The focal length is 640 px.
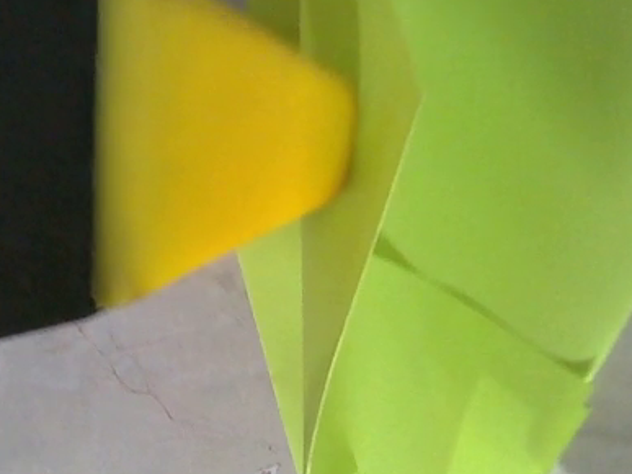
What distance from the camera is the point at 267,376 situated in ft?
0.477

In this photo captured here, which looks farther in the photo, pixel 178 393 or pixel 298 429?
pixel 178 393

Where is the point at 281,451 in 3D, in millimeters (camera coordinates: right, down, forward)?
(-8, 50, 145)

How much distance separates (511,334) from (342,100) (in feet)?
0.157

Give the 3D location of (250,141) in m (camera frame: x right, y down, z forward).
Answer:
(-0.007, -0.011, 0.073)

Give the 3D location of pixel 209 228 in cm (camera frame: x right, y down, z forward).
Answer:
(-1.2, -0.1, 7.2)

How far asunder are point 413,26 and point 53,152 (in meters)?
0.073

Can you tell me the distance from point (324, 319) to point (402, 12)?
59 mm

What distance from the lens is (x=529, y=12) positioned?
0.333 feet

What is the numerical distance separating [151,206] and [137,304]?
4.77 inches

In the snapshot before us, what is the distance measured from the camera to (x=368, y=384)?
126 millimetres

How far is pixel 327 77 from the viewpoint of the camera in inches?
3.30

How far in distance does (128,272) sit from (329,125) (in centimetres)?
3.4

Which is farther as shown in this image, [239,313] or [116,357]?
[116,357]

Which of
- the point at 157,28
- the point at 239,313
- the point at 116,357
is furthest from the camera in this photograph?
the point at 116,357

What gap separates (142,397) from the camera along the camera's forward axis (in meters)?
0.181

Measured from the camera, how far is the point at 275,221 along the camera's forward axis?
8.1 cm

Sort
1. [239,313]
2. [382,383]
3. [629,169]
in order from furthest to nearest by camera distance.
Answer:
[239,313]
[382,383]
[629,169]

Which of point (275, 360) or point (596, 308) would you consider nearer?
point (596, 308)

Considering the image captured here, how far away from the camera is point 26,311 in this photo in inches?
2.56

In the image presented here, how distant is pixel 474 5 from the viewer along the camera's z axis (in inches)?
4.22

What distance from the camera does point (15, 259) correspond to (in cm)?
6.3
